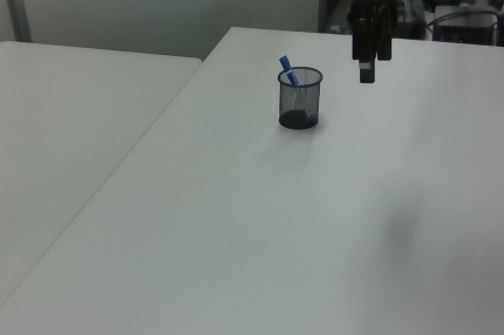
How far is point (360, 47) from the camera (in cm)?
105.9
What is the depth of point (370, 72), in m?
1.068
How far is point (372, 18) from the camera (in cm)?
103.3
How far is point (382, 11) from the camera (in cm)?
106.1
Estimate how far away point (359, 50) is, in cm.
105.9
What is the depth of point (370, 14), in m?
1.034
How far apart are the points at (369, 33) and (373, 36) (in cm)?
4.8
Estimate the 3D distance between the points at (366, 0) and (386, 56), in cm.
14.2
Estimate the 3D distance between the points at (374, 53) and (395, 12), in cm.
11.4
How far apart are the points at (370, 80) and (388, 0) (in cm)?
11.6
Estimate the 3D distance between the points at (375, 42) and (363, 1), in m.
0.062
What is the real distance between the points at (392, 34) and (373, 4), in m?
0.109
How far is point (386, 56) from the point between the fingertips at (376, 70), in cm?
4.4
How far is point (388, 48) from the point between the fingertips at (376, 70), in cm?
4.8
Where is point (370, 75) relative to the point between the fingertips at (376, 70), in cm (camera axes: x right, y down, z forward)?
-2.1, 1.7, -4.6
